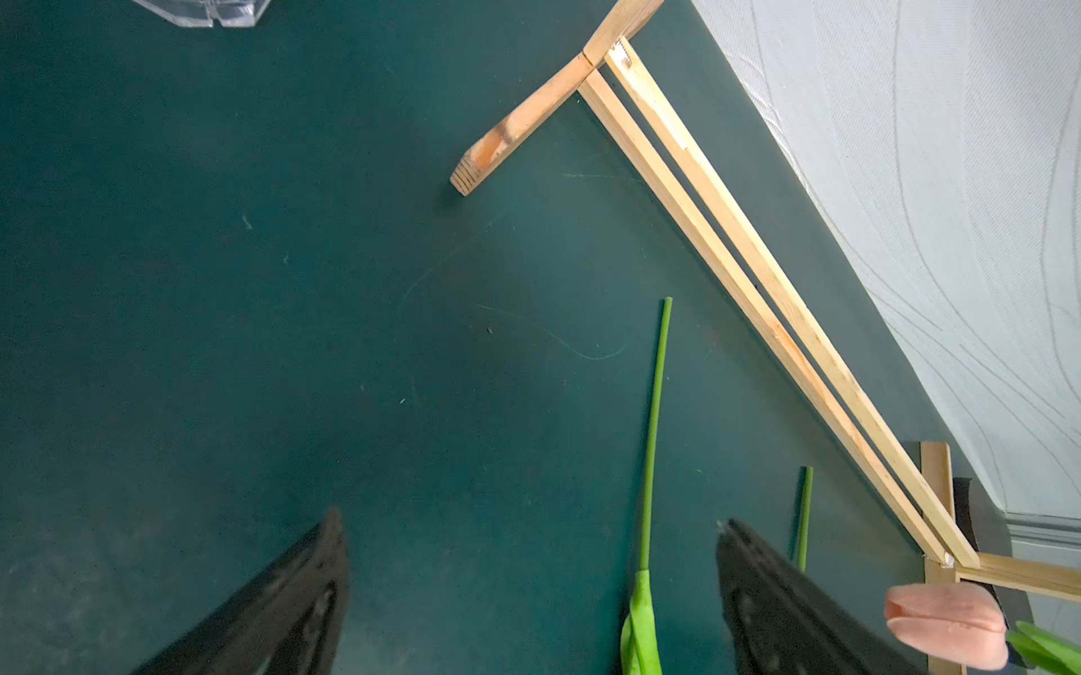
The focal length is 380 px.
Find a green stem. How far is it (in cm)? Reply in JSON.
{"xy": [666, 315], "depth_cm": 26.2}
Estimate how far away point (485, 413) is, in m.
0.180
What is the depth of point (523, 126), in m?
0.199
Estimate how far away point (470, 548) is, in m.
0.163
